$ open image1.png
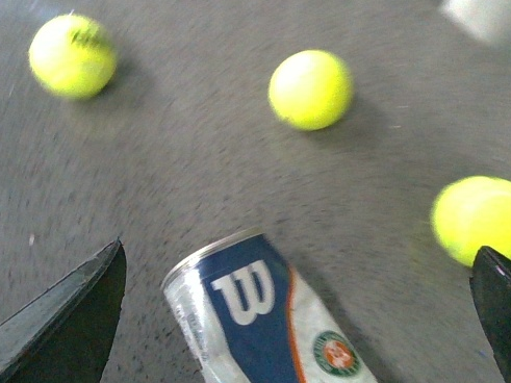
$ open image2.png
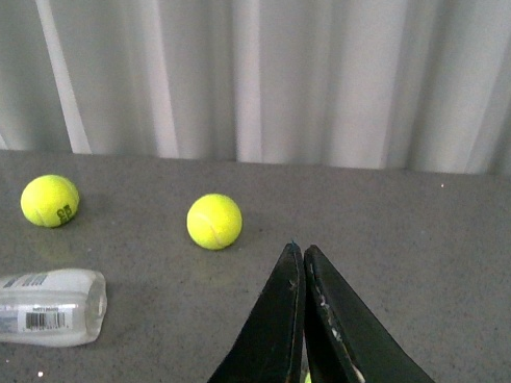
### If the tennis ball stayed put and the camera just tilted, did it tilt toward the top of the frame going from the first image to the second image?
yes

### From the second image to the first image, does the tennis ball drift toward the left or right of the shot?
right

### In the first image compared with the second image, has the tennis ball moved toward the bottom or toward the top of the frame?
toward the top

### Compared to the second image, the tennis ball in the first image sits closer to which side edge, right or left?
right

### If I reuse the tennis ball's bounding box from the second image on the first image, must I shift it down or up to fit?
up

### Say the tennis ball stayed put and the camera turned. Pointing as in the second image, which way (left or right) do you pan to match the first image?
left

